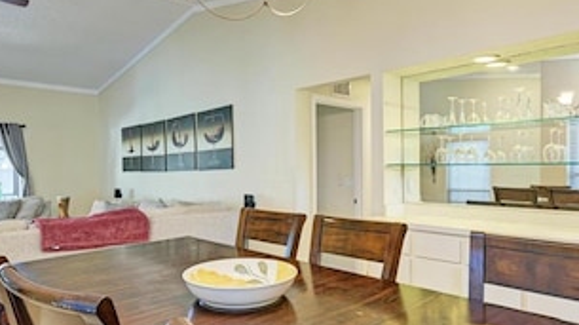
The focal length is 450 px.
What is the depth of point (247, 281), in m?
1.356
